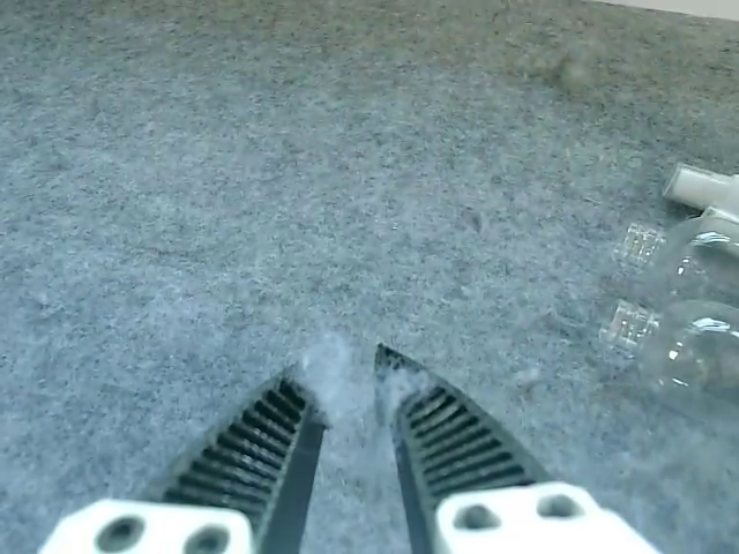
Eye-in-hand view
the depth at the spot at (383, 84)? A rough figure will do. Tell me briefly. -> Around 313 millimeters.
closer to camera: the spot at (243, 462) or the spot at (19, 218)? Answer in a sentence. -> The spot at (243, 462) is closest.
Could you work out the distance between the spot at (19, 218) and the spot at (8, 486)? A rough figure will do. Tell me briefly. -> Close to 129 millimeters.
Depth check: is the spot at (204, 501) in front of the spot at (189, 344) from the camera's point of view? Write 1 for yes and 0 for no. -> 1
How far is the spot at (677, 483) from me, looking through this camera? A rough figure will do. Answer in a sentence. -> That's 180 millimeters.
